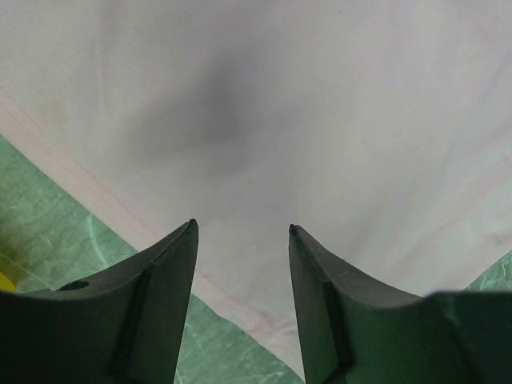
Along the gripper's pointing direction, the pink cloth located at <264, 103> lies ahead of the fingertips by 9.1 centimetres.
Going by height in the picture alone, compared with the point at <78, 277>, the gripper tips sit higher.
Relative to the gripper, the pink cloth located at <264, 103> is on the right.
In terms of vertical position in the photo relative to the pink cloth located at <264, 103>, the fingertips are further down.
